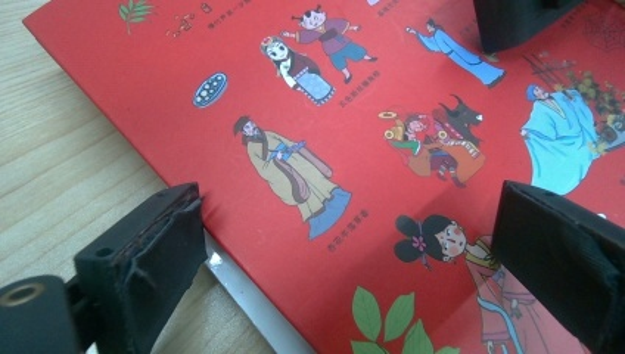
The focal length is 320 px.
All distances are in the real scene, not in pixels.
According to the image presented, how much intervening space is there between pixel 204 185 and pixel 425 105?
0.247 feet

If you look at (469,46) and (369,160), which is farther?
(469,46)

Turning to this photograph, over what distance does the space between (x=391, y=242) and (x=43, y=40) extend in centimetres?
13.0

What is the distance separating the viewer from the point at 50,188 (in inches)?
4.40

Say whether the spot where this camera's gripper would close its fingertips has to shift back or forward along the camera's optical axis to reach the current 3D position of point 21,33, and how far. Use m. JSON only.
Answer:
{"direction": "forward", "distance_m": 0.026}

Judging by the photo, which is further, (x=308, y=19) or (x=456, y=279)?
(x=308, y=19)

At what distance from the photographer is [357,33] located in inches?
4.63

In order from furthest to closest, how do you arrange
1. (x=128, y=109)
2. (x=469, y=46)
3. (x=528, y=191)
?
1. (x=469, y=46)
2. (x=128, y=109)
3. (x=528, y=191)

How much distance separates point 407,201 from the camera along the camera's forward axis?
0.10 meters

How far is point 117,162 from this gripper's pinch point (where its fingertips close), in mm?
86

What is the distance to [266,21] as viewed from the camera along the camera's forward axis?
0.380 feet

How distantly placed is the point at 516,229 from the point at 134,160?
13.0 cm

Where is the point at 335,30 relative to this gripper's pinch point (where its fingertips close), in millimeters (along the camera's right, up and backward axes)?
(-1, 61, -4)

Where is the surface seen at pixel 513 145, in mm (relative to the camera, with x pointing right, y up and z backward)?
(66, 10, -105)

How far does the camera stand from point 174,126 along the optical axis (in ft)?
0.32

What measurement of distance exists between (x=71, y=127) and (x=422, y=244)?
136 millimetres

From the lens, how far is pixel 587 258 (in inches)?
2.43

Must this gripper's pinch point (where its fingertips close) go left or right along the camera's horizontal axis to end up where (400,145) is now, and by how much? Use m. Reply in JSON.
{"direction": "right", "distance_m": 0.018}

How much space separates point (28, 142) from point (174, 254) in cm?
9.1

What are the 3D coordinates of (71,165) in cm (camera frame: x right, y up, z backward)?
(-8.9, 0.4, -11.7)

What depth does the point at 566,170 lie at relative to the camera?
4.07 inches

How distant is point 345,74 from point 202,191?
0.198ft

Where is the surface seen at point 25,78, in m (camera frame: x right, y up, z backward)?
(-0.117, 0.040, -0.130)

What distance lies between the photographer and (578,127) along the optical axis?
110 millimetres

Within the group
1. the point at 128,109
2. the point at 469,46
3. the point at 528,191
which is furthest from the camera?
the point at 469,46

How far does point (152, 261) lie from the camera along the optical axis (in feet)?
0.21
